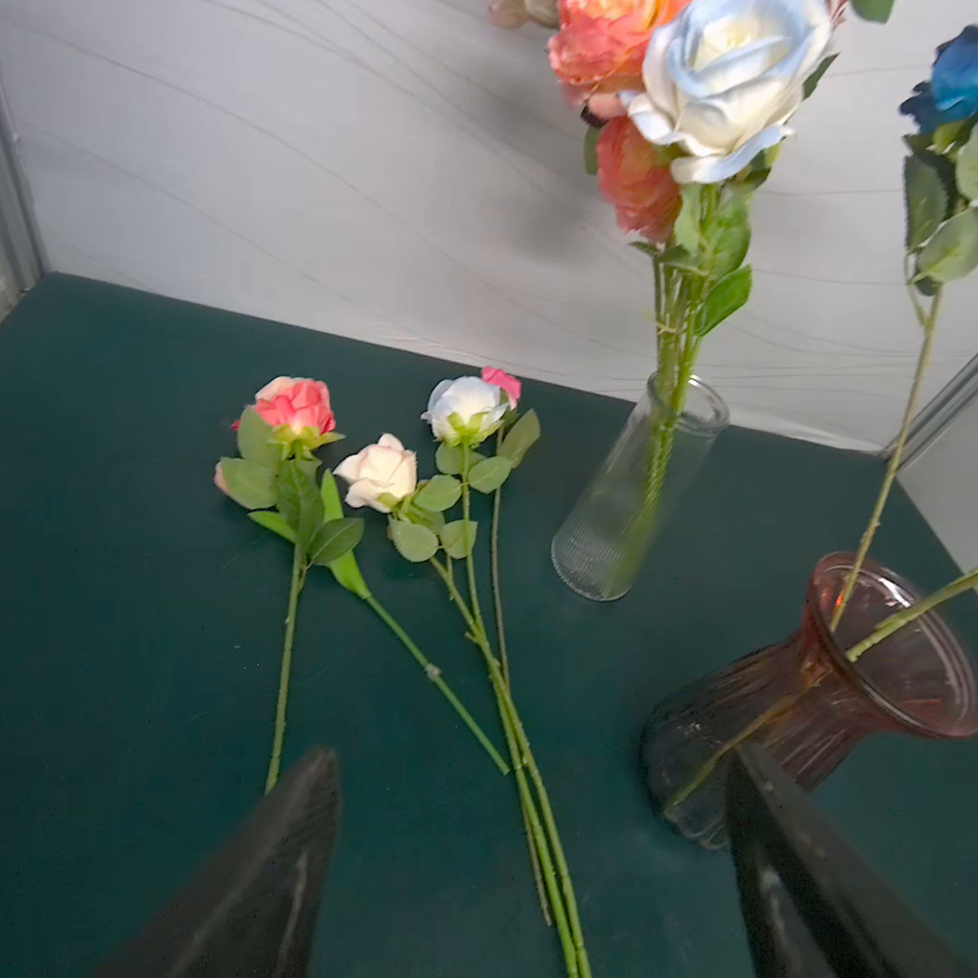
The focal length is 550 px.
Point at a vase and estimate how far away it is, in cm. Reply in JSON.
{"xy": [801, 701], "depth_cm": 29.3}
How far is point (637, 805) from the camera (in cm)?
40.0
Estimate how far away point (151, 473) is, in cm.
45.7
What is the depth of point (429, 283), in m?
0.632
